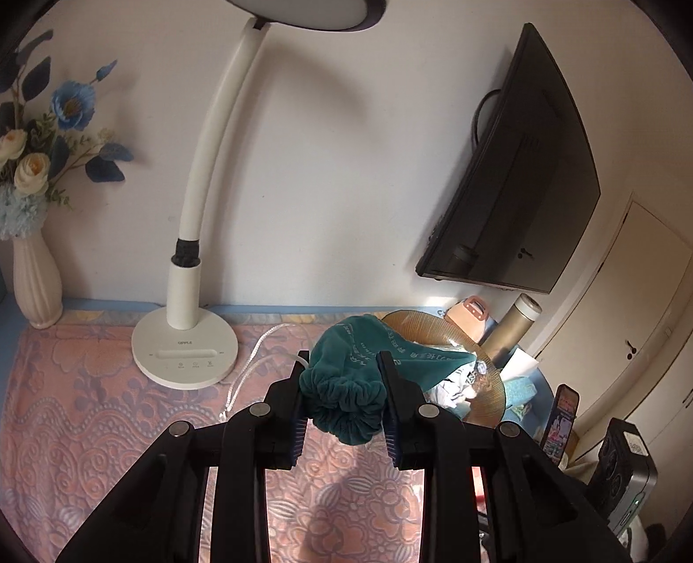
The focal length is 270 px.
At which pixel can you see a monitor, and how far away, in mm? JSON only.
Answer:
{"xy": [514, 171], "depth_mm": 414}

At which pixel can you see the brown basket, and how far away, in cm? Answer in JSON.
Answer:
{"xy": [487, 405], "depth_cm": 40.5}

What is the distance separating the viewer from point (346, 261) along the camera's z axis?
51.6 centimetres

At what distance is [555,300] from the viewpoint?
1.771m

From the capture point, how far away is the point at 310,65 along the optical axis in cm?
27.5

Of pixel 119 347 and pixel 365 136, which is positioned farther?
pixel 365 136

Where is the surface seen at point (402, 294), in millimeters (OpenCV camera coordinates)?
(138, 32, 659)

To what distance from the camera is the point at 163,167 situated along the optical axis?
27.4cm

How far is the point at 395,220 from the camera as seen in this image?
1.667ft

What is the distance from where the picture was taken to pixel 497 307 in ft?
3.240

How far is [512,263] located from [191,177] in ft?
2.332

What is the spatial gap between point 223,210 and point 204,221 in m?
0.033

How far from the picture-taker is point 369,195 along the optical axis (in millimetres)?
449

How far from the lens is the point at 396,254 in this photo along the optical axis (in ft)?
1.851

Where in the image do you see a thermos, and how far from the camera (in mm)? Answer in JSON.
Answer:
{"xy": [514, 330], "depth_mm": 538}

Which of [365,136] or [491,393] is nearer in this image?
[365,136]

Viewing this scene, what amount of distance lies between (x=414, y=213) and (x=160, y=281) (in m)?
0.479

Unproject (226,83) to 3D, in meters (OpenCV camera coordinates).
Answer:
(-0.128, -0.215, 0.214)

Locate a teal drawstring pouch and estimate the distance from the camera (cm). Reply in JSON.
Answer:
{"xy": [359, 374], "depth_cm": 11.2}

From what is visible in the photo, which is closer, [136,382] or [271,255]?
[136,382]

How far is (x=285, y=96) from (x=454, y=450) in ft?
1.272
